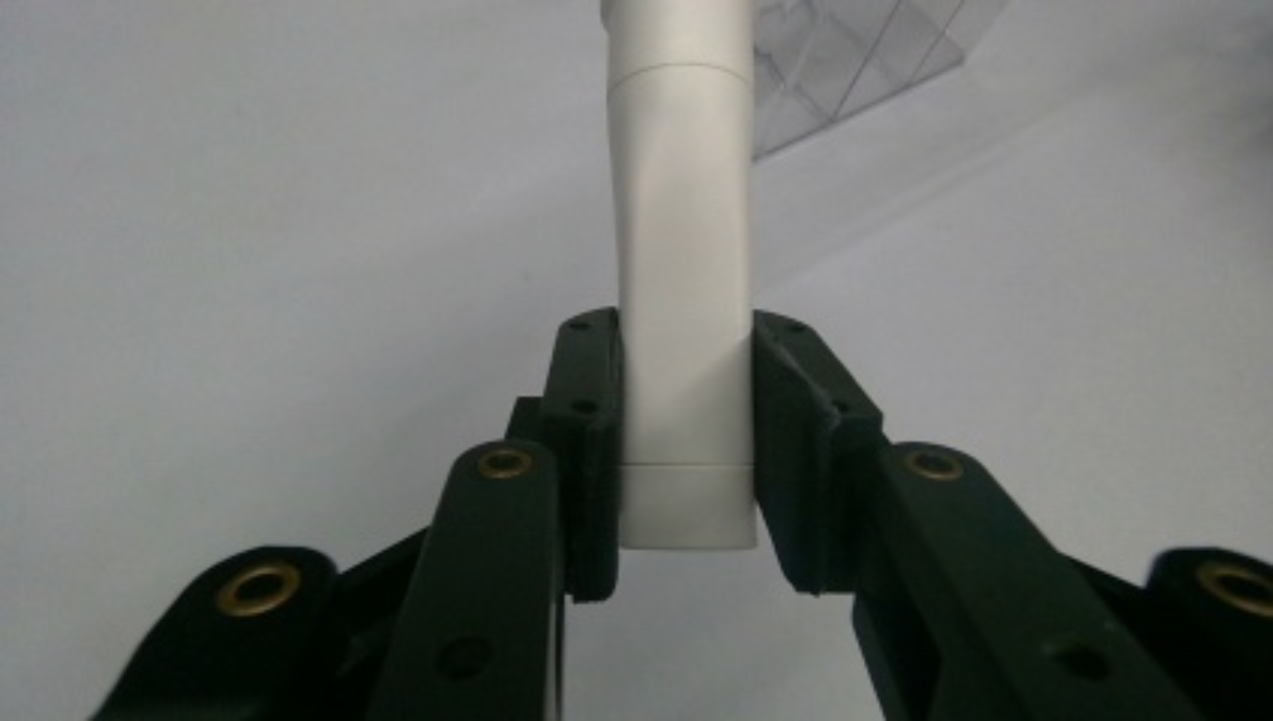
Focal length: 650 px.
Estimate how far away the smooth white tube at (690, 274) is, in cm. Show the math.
True size ≈ 1.7 cm
Endpoints: (619, 274), (749, 274)
Apparent size = 749 - 619 = 130 px
Depth = focal length * true size / apparent size = 650 * 1.7 / 130 = 8.5 cm
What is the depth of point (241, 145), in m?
0.191
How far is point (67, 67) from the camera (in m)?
0.192
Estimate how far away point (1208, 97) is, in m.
0.280
